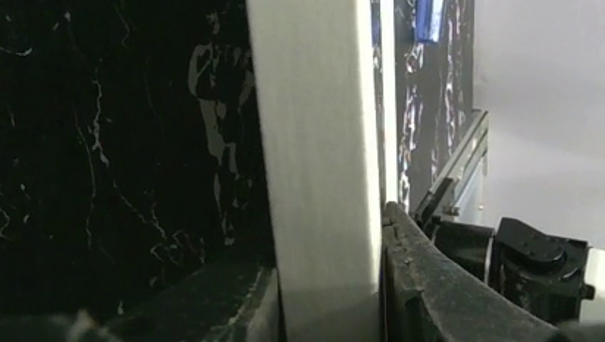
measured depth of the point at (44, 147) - 7.4 inches
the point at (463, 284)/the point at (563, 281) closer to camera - The point at (463, 284)
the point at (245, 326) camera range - 3.0 inches
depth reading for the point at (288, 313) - 3.8 inches
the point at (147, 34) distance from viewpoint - 8.7 inches
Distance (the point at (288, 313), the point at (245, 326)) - 0.9 inches
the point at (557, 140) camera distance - 30.9 inches
